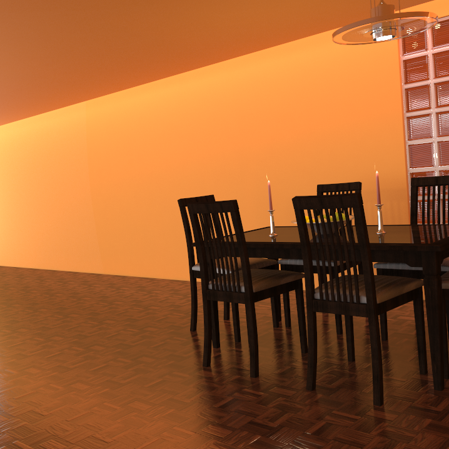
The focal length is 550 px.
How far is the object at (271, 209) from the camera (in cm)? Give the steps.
Edge pixels: (270, 180), (273, 241)
Real size ~ 31.5 cm
Size in the image = sqrt((273 - 270)**2 + (241 - 180)**2) = 61 px
Distance from the camera = focal length * real size / size in the image = 550 * 31.5 / 61 = 284.0 cm
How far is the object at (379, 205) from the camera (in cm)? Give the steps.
Edge pixels: (378, 172), (379, 242)
Real size ~ 32.1 cm
Size in the image = sqrt((379 - 378)**2 + (242 - 172)**2) = 70 px
Distance from the camera = focal length * real size / size in the image = 550 * 32.1 / 70 = 252.2 cm
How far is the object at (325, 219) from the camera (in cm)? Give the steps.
Edge pixels: (291, 221), (352, 221)
Real size ~ 30.6 cm
Size in the image = 352 - 291 = 61 px
Distance from the camera = focal length * real size / size in the image = 550 * 30.6 / 61 = 275.9 cm
